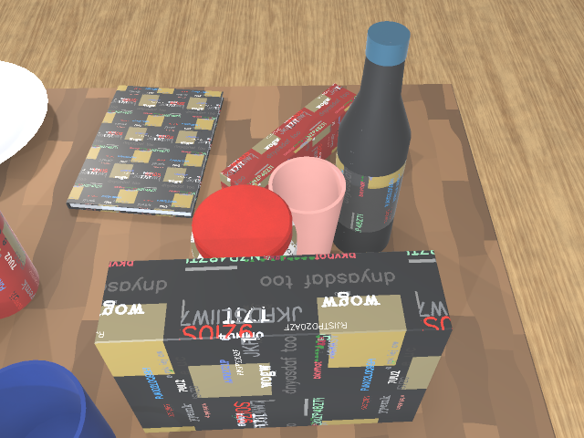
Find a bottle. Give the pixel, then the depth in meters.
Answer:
(374, 143), 0.462 meters

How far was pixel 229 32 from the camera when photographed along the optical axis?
93.46 inches

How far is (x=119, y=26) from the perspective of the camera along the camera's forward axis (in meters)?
2.400

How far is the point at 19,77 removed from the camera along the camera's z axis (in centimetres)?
72.1

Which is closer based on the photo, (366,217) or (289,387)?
(289,387)

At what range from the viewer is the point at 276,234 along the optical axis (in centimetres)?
41.3

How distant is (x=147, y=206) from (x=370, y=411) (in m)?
0.303

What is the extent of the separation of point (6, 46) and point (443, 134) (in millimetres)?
2168

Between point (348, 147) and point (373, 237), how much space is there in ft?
0.369

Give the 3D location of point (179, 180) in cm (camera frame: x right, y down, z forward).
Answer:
(-12.0, -4.1, 62.6)

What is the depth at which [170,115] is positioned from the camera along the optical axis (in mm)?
691

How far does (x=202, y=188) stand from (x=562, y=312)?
4.164ft

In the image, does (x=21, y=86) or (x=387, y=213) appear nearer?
(x=387, y=213)

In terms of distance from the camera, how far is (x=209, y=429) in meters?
0.467

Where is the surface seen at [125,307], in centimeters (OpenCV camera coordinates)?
(-10.3, 5.4, 36.3)

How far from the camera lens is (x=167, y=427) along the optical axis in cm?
46.0

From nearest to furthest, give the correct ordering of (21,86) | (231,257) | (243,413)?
(231,257) → (243,413) → (21,86)

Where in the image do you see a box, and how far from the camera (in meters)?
[274, 338], 0.353 meters

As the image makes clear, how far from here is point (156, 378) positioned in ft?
1.277
